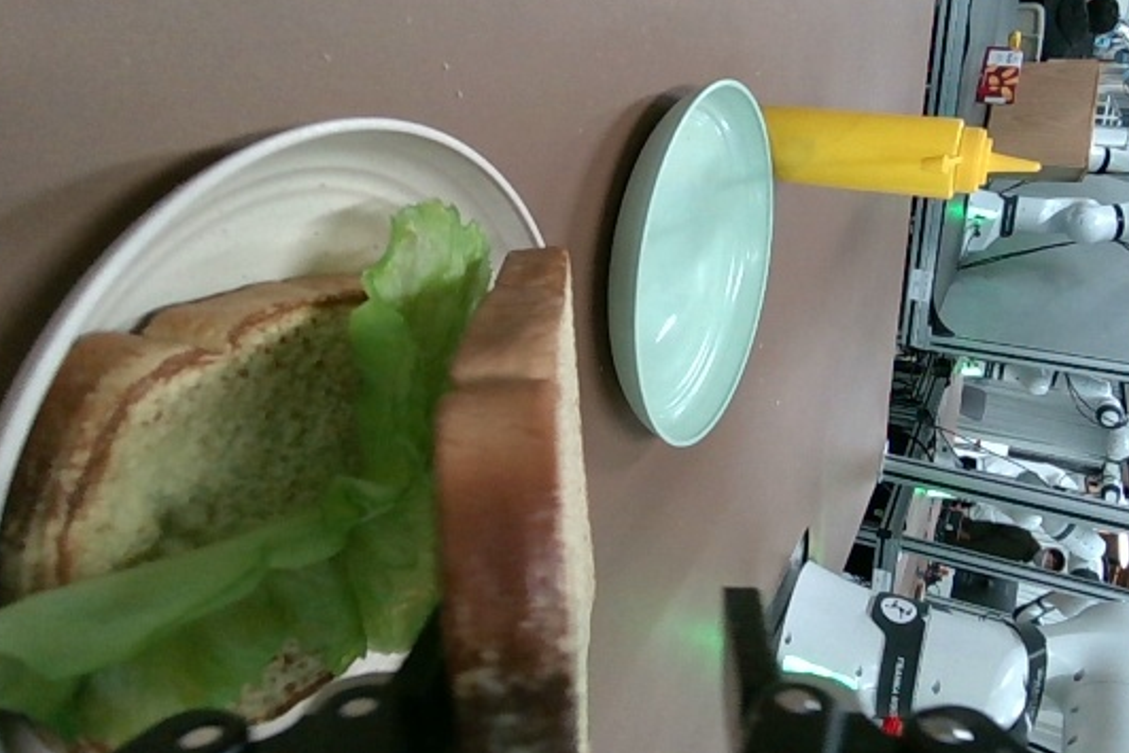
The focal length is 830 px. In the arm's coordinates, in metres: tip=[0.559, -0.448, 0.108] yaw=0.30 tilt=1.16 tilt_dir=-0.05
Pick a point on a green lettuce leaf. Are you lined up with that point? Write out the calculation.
Green lettuce leaf: at (383, 440)
Going straight down, the gripper lands at: (292, 524)
Gap right in the image ≈ 0.026 m
Gap up in the image ≈ 0.011 m
Image right, in the arm's axes = (cos(yaw), sin(yaw)) = (cos(0.30), sin(0.30)) = (0.955, 0.296)
Image up, in the arm's axes = (-sin(yaw), cos(yaw)) = (-0.296, 0.955)
Move = gap right * image right + gap up * image up = 0.026 * (0.955, 0.296) + 0.011 * (-0.296, 0.955) = (0.022, 0.018) m
New position = tip + move = (0.559, -0.448) + (0.022, 0.018) = (0.581, -0.430) m
Length of the move = sqrt(0.022^2 + 0.018^2) = 0.028 m
Lined up (within 0.02 m)? 0.028 >= 0.02, so no
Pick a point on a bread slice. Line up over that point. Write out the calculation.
Bread slice: at (189, 416)
Going straight down, the gripper lands at: (292, 524)
Gap right in the image ≈ -0.011 m
Gap up in the image ≈ 0.034 m
Image right, in the arm's axes = (cos(yaw), sin(yaw)) = (cos(0.30), sin(0.30)) = (0.955, 0.296)
Image up, in the arm's axes = (-sin(yaw), cos(yaw)) = (-0.296, 0.955)
Move = gap right * image right + gap up * image up = -0.011 * (0.955, 0.296) + 0.034 * (-0.296, 0.955) = (-0.021, 0.029) m
New position = tip + move = (0.559, -0.448) + (-0.021, 0.029) = (0.538, -0.419) m
Length of the move = sqrt((-0.021)^2 + 0.029^2) = 0.036 m
Lined up before moving (within 0.02 m)? 0.036 >= 0.02, so no
